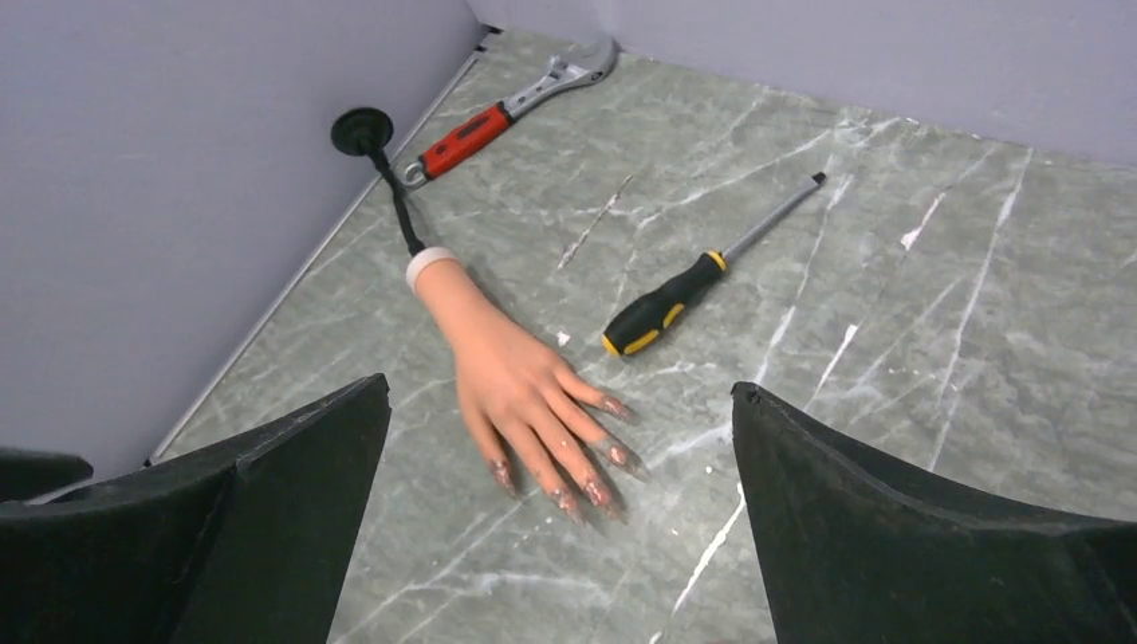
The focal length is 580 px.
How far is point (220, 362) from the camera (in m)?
0.66
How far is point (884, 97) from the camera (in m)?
0.42
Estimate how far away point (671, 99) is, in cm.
52.1
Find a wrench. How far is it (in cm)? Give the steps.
Location: (578, 70)
Opposite edges: (404, 171), (616, 44)
Apparent size = √((616 − 404)² + (171 − 44)²) = 247 px
Physical size ≈ 25.2 cm
Depth = focal length × physical size / apparent size = 580 × 25.2 / 247 = 59.2 cm
